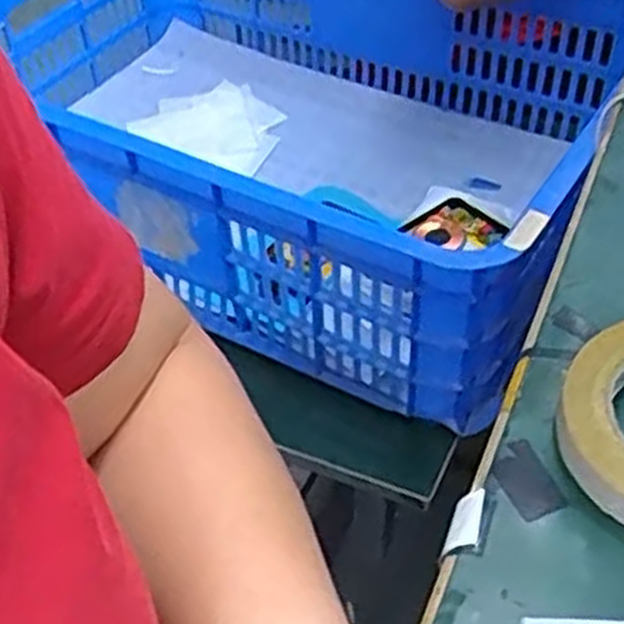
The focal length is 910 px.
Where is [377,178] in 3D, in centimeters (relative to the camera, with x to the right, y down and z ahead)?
(6.5, -13.2, 90.8)

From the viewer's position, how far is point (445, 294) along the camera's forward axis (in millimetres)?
581

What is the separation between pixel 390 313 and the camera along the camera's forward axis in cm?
62.8

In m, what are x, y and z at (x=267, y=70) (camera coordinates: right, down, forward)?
(-0.053, -0.284, 1.074)

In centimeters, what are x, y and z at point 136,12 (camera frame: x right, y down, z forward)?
(-20.7, -35.2, 107.4)

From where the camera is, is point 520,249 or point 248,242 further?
point 248,242

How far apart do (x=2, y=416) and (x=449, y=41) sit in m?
0.81

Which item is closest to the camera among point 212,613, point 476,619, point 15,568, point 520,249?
point 15,568

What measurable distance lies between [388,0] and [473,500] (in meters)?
0.70

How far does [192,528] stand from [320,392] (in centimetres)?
40.9

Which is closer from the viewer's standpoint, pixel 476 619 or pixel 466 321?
pixel 476 619

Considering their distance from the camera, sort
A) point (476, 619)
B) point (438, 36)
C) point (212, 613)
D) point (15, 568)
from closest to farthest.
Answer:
point (15, 568), point (212, 613), point (476, 619), point (438, 36)

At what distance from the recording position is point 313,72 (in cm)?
103.8

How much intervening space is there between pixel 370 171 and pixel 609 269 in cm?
47.7

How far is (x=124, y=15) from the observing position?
107.5cm

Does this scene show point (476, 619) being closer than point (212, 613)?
No

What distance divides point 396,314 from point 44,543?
42.5cm

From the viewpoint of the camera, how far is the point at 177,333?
0.39 metres

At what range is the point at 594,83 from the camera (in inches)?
34.27

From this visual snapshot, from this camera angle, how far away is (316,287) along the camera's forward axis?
0.65 meters

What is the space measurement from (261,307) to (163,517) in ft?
1.31

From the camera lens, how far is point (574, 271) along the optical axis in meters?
0.48

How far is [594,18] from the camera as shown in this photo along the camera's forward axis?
0.81 m
